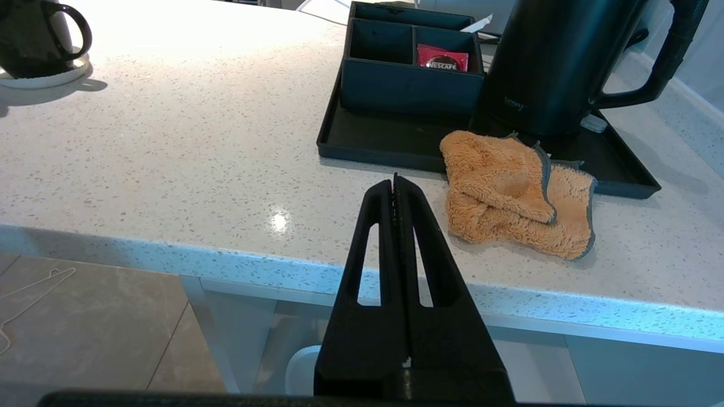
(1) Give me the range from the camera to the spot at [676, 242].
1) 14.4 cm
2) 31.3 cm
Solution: 2
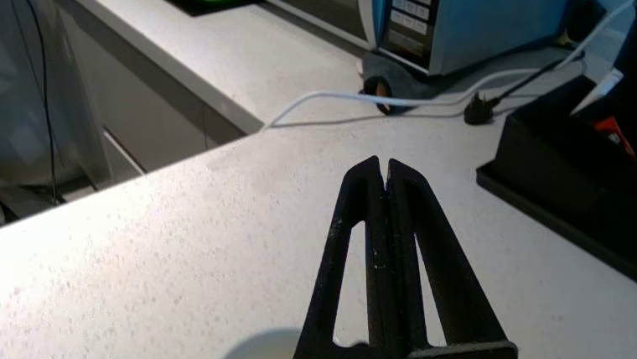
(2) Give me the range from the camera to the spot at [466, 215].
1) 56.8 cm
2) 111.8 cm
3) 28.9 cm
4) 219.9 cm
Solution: 1
